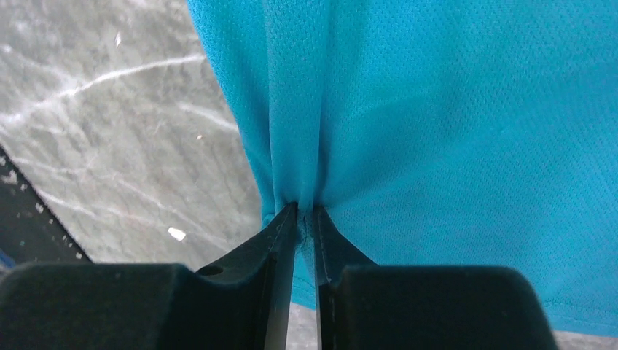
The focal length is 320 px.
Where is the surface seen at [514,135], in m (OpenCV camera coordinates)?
(0.073, -0.014, 0.114)

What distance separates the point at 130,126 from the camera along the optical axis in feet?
0.451

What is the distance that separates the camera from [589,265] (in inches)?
5.69

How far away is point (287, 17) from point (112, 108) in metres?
0.088

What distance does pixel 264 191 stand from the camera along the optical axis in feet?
0.467

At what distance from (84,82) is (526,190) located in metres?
0.185

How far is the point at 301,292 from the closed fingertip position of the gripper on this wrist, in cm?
6.2

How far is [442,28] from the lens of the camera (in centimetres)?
9.8

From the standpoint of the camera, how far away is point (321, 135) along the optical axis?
0.402ft

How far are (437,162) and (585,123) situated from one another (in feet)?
0.164

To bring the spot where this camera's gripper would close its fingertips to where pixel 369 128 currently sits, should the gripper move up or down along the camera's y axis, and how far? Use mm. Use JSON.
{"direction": "up", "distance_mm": 35}

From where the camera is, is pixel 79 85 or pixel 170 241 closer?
pixel 79 85

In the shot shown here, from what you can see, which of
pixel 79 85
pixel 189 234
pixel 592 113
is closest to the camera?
pixel 592 113

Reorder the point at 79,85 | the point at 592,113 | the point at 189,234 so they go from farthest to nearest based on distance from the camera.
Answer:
the point at 189,234 → the point at 79,85 → the point at 592,113

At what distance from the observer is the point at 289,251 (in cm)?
11.3

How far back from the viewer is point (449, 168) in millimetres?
125

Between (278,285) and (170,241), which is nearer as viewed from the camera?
(278,285)

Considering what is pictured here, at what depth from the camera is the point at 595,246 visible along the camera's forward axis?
13.8cm

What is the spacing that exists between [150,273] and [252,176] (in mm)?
112

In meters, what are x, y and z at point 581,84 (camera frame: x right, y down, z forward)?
(0.087, -0.029, 0.102)

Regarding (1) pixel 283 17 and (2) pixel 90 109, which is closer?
(1) pixel 283 17

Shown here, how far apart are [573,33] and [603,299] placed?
137 mm

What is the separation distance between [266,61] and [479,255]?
132mm

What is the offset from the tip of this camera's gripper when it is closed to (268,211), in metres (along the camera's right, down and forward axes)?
(-0.016, -0.001, 0.001)

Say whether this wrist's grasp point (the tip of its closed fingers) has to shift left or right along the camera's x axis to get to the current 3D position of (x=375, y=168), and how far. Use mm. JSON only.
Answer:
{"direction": "right", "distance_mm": 30}

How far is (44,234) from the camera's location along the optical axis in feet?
0.631

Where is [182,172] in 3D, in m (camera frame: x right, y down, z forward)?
(-0.062, 0.000, 0.149)
